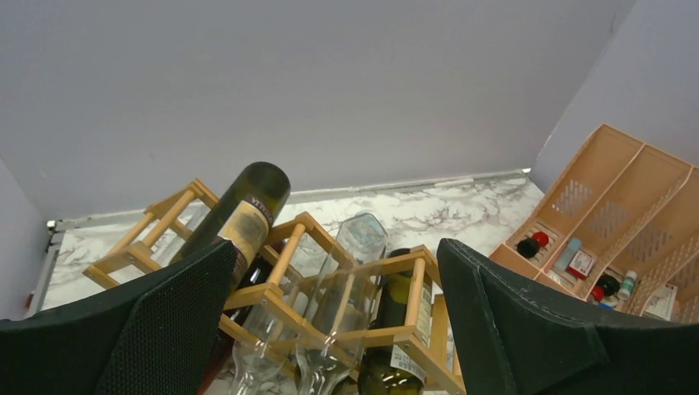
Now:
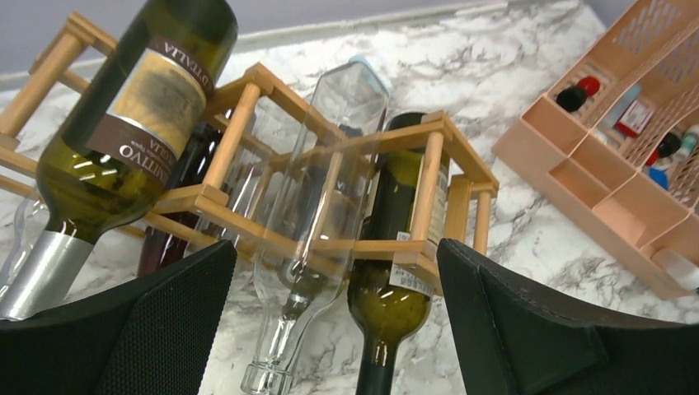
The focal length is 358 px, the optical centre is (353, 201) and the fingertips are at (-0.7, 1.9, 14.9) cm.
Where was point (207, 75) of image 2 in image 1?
[272, 217]
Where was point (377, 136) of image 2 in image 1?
[380, 261]
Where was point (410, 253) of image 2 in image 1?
[405, 333]
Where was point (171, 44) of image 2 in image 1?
[256, 198]
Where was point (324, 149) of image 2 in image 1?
[344, 271]
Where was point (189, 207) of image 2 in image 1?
[256, 298]
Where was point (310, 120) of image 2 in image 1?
[335, 251]
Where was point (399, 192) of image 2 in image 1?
[395, 305]
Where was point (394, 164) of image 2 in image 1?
[391, 285]
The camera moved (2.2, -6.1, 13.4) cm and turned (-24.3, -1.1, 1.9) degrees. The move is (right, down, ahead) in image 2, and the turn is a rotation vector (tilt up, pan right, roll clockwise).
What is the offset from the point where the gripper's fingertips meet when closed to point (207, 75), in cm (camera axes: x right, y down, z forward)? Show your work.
Same point in image 1: (272, 217)
Lens distortion: small
With the camera's turn undone = (272, 217) rotated by (24.3, 1.1, -1.9) degrees = (272, 61)
Parallax in x = 272 - 207 = 65 px
Pixels from centre = 272 - 353 = -81 px
Depth = (focal length · move right - pixels from centre · move ahead) / parallax = (358 · 2.2 - (-81) · 13.4) / 65 = (787.6 - (-1085.4)) / 65 = 1873 / 65 = 28.8 cm
Right of the camera ≈ -11.9 cm
Down from the camera ≈ -10.3 cm
Offset = (right, down, depth) - fingertips = (-11.9, -10.3, 28.8) - (-0.7, 1.9, 14.9) = (-11.2, -12.2, 13.9) cm
Would the fingertips close on that exact spot? no
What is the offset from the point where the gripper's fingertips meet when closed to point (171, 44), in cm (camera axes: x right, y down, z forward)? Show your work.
Same point in image 1: (256, 198)
Lens distortion: small
With the camera's turn undone = (256, 198) rotated by (24.3, 1.1, -1.9) degrees = (251, 40)
Parallax in x = 251 - 171 = 80 px
Pixels from centre = 251 - 353 = -102 px
Depth = (focal length · move right - pixels from centre · move ahead) / parallax = (358 · 2.2 - (-102) · 13.4) / 80 = (787.6 - (-1366.8)) / 80 = 2154.4 / 80 = 26.9 cm
Right of the camera ≈ -13.8 cm
Down from the camera ≈ -12.1 cm
Offset = (right, down, depth) - fingertips = (-13.8, -12.1, 26.9) - (-0.7, 1.9, 14.9) = (-13.1, -14.0, 12.0) cm
Would the fingertips close on that exact spot? no
